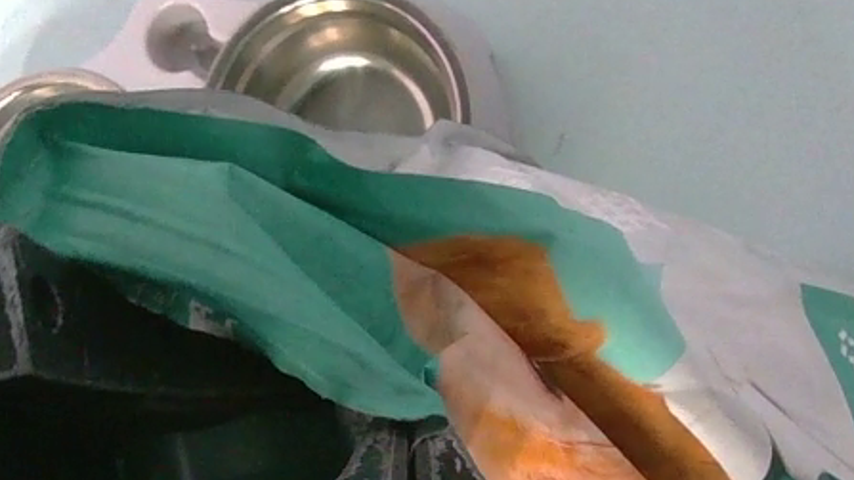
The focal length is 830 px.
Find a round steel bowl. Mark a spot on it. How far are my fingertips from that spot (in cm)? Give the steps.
Where the fingertips would meet: pixel (411, 427), depth ≈ 14.9 cm
Round steel bowl: pixel (339, 54), depth ≈ 40.2 cm
Forward = object depth − fingertip depth = 40.2 − 14.9 = 25.3 cm
Right of the fingertips ≈ -3.7 cm
Down from the fingertips ≈ -15.2 cm
Straight-line distance = √(forward² + right² + down²) = √(25.3² + (-3.7)² + (-15.2)²) = 29.7 cm
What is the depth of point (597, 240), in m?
0.17
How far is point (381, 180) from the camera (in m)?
0.16
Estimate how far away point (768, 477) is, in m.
0.19
